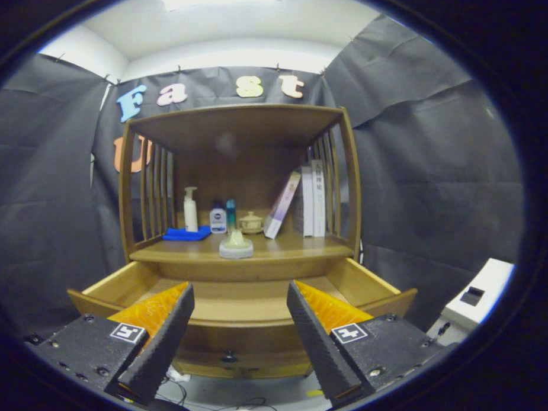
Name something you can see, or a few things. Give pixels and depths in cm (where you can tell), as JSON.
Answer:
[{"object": "blue cloth", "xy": [186, 234], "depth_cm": 56.0}, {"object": "white pump bottle", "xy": [191, 210], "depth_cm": 62.2}, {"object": "countertop", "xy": [295, 246], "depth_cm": 48.5}, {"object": "white box", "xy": [479, 296]}, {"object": "little lidded pot", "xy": [251, 222], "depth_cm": 65.2}]

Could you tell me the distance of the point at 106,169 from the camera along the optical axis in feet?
2.797

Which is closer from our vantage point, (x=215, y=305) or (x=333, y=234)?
(x=215, y=305)

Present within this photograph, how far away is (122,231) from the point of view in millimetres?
343

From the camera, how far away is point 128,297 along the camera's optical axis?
26.9 cm

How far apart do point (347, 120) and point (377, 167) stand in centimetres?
65.0

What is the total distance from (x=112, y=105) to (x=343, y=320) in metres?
1.779

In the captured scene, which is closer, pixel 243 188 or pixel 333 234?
pixel 333 234

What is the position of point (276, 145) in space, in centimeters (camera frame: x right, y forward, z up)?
(1.8, 69.8, 26.3)

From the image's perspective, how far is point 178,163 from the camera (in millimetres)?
678

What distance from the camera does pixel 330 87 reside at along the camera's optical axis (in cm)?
120.4

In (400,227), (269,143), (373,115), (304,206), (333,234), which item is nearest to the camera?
(333,234)

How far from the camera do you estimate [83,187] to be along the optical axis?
0.717 metres

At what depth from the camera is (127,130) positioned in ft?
1.160

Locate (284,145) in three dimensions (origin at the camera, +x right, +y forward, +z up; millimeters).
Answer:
(47, 699, 263)

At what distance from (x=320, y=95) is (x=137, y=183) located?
1.520 metres

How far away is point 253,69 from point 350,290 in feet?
5.798

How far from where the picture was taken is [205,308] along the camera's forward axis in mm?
330
